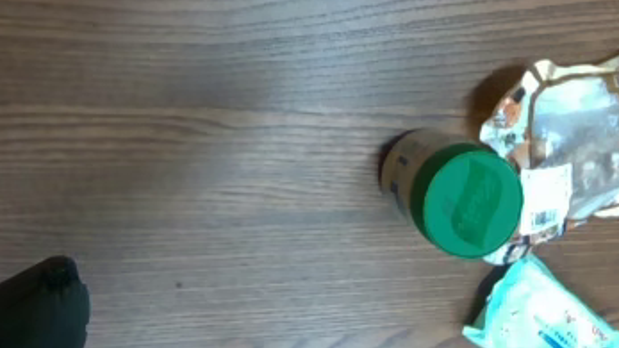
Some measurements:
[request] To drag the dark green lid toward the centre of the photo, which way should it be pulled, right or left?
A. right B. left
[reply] B
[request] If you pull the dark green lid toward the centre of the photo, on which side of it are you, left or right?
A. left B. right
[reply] A
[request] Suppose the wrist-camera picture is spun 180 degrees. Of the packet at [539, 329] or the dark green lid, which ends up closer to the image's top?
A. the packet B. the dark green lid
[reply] A
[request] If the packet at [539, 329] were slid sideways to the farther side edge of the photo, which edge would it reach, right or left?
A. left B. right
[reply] A
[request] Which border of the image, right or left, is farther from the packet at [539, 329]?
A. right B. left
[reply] B
